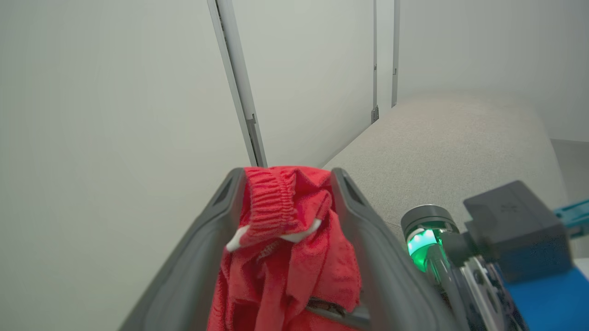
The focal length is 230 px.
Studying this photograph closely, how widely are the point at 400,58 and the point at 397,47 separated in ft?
0.193

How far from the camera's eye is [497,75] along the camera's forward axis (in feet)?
3.132

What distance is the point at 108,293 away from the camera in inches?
19.82

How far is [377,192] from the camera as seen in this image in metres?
0.539

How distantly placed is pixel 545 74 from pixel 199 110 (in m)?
1.278

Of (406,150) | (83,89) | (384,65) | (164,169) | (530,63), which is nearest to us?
(83,89)

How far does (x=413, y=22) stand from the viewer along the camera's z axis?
109.6 cm

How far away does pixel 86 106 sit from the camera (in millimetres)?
416

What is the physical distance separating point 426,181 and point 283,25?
0.643 metres

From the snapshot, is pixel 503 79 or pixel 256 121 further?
pixel 503 79

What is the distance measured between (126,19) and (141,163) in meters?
0.302

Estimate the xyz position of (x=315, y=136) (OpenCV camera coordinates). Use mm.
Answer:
(93, -99, 1016)

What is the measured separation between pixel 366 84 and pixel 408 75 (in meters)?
0.220

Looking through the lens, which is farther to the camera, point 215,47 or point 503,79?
point 503,79

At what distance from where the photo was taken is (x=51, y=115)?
38.0 centimetres

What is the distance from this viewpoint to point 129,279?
53.4cm

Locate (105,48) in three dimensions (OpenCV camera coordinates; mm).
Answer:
(-367, -214, 418)

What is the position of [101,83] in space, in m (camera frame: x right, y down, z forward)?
(-0.377, -0.147, 0.426)

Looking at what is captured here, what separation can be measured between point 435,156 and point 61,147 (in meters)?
0.852

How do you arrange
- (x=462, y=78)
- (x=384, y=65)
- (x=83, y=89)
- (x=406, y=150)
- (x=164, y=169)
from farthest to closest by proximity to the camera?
(x=384, y=65)
(x=462, y=78)
(x=406, y=150)
(x=164, y=169)
(x=83, y=89)

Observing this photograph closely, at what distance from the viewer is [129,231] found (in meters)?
0.516

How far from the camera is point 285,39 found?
76.2 cm

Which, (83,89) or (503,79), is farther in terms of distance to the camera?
(503,79)
